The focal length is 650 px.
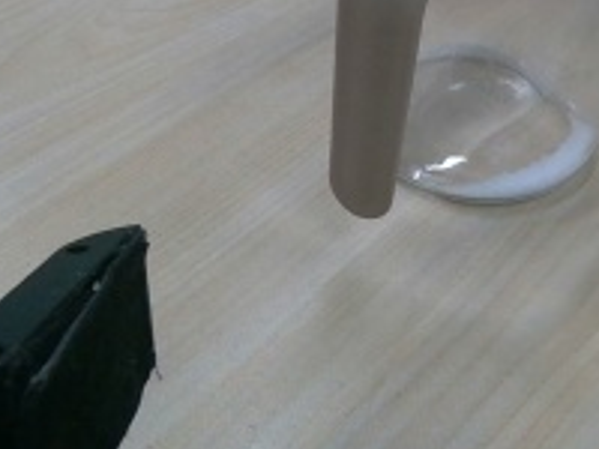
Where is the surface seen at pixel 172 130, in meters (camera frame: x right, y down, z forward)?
(-0.041, -0.031, 0.217)

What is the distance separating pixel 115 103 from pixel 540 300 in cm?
15.3

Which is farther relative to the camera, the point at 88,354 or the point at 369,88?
the point at 369,88

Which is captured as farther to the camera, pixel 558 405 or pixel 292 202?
pixel 292 202

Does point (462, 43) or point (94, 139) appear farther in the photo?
point (94, 139)

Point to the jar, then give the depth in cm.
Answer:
(522, 19), 14.4 cm

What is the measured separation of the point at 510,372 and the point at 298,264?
0.062 metres

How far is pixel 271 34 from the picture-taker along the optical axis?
0.253 metres

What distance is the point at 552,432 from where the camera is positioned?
5.73 inches

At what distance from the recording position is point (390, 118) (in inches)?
5.41

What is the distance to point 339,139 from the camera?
14.7cm

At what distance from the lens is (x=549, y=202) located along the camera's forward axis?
192 millimetres

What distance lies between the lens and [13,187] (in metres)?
0.201

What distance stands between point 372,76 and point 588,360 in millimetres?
90

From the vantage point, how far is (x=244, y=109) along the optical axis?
223 millimetres

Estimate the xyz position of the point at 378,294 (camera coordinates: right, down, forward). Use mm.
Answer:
(22, 19, 172)

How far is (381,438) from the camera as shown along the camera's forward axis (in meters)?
0.146

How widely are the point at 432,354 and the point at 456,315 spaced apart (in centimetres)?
1.4
